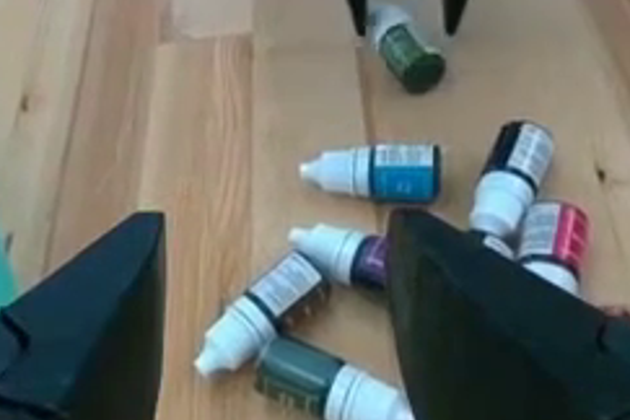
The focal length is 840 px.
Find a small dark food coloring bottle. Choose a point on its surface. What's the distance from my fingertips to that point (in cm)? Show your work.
Where the fingertips would meet: pixel (283, 253), depth ≈ 11.0 cm
Small dark food coloring bottle: pixel (289, 291), depth ≈ 26.0 cm
Ahead = object depth - fingertip depth = 26.0 - 11.0 = 15.0 cm
Right of the fingertips ≈ 1.6 cm
Down from the fingertips ≈ 3.8 cm
Total distance = sqrt(ahead^2 + right^2 + down^2) = sqrt(15.0^2 + 1.6^2 + 3.8^2) = 15.6 cm
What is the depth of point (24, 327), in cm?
7.2
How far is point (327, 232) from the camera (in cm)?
27.4
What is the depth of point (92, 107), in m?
0.362
